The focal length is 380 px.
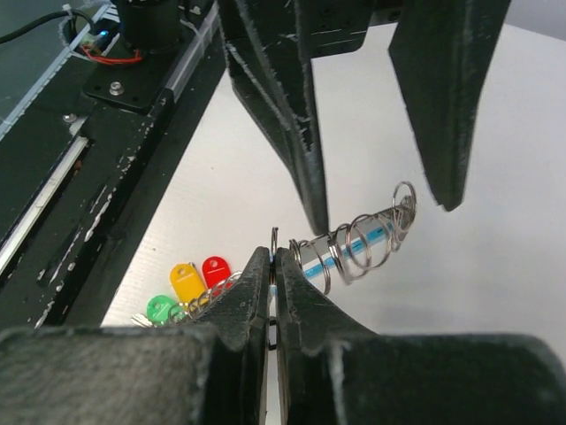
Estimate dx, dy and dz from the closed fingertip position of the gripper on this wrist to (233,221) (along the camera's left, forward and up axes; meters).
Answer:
(0.040, 0.193, 0.009)

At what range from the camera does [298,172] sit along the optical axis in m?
0.134

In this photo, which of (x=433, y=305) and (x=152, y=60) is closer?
(x=433, y=305)

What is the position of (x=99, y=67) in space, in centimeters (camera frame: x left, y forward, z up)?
(19.3, 39.3, 15.2)

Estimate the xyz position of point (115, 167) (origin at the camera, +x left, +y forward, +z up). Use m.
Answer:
(0.156, 0.349, 0.041)

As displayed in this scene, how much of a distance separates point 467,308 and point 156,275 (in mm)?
268

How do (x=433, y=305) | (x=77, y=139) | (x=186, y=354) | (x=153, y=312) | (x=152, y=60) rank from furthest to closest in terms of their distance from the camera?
1. (x=152, y=60)
2. (x=77, y=139)
3. (x=433, y=305)
4. (x=153, y=312)
5. (x=186, y=354)

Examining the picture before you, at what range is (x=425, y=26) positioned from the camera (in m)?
0.134

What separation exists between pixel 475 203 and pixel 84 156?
0.386 metres

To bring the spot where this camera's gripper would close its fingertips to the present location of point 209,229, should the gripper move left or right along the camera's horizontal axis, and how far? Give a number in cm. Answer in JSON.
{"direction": "left", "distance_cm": 6.1}

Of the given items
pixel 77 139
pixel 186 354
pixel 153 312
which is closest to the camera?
pixel 186 354

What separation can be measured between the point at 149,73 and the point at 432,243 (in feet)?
1.096

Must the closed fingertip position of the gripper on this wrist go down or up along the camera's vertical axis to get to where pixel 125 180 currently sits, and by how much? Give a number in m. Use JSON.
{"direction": "up", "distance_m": 0.047}

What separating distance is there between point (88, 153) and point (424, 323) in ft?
1.109

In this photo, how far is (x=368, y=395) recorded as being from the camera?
0.031 meters

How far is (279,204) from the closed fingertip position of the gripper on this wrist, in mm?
208

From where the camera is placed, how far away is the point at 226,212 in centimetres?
34.5

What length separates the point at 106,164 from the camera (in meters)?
0.350

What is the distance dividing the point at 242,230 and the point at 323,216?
21.1cm

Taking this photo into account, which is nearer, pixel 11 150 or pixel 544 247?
pixel 11 150

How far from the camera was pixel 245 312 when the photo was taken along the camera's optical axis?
0.278 ft

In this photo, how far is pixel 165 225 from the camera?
0.331 meters

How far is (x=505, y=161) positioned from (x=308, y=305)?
415 millimetres

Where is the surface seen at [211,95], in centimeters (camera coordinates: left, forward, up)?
(7.8, 41.7, 12.9)

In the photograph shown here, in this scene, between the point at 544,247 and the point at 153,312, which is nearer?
the point at 153,312

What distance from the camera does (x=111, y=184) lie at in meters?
0.340

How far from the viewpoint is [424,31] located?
0.136 metres
